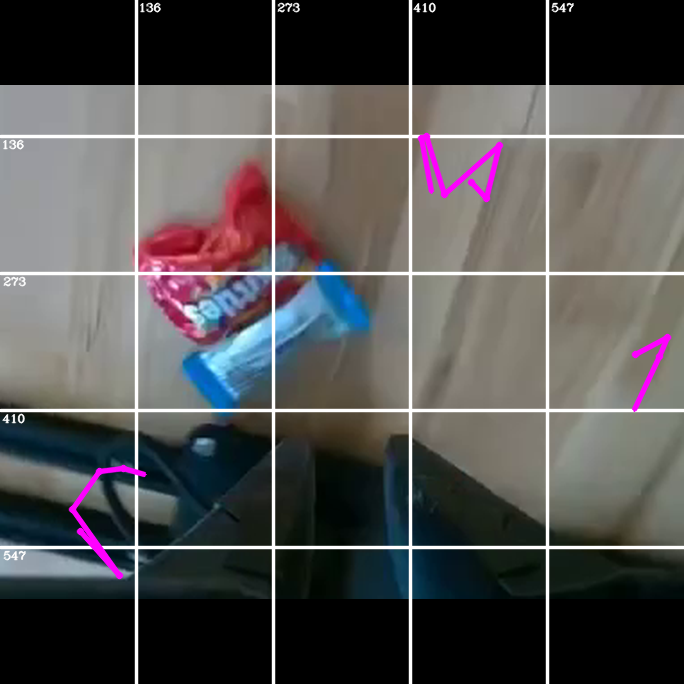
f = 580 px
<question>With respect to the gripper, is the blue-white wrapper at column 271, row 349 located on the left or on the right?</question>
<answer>left</answer>
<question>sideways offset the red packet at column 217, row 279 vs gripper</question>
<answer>5 cm left</answer>
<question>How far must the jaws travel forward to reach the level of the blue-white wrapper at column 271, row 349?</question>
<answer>about 15 cm</answer>
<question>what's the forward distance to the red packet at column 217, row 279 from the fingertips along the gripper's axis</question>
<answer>about 15 cm</answer>
